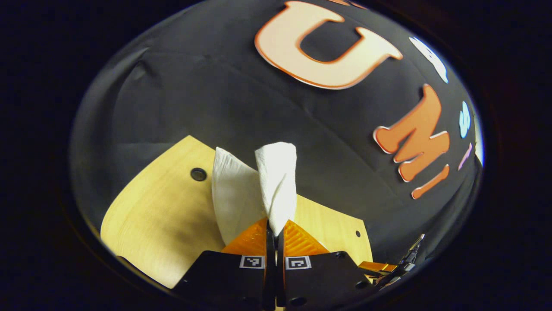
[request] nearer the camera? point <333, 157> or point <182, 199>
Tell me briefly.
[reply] I'd say point <182, 199>.
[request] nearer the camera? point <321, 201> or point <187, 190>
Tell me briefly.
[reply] I'd say point <187, 190>.
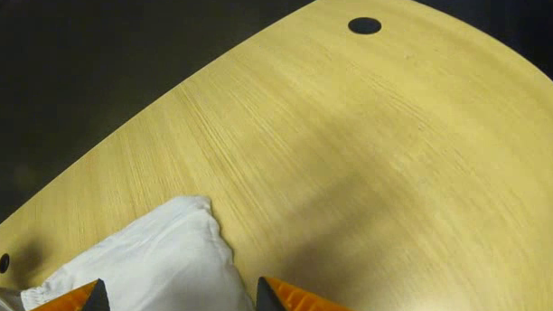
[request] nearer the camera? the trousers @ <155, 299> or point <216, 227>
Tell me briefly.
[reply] I'd say the trousers @ <155, 299>.
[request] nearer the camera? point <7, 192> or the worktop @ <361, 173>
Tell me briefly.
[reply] I'd say the worktop @ <361, 173>.
